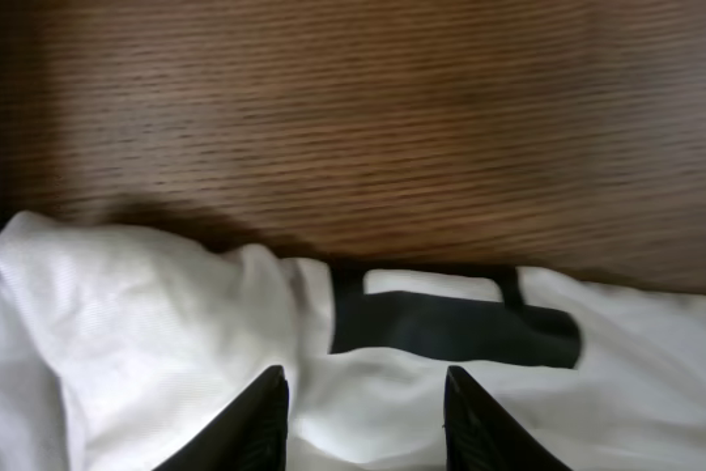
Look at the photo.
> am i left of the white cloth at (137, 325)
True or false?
False
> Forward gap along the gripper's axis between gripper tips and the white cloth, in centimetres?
Approx. 1.6 cm.
